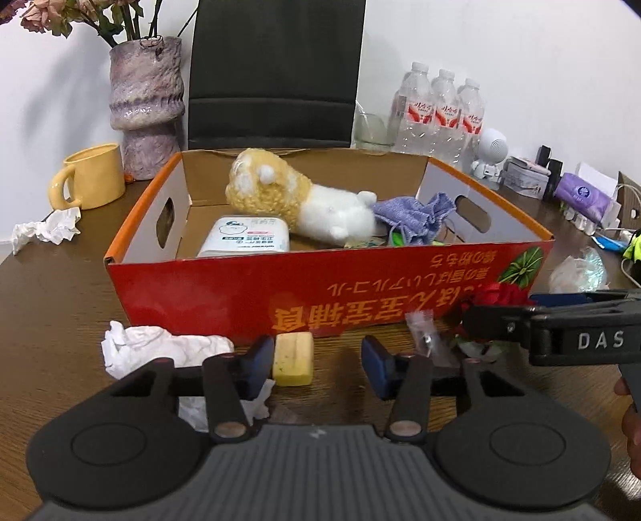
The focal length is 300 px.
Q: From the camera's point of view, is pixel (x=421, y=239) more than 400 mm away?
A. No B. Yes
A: A
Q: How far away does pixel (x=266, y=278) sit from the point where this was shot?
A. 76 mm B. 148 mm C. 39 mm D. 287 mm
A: B
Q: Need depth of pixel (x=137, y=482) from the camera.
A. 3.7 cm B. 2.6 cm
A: A
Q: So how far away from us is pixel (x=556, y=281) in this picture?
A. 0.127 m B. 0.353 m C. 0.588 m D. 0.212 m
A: D
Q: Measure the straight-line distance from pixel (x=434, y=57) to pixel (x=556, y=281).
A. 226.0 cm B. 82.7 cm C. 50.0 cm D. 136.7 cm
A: C
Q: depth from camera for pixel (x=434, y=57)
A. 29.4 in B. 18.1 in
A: B
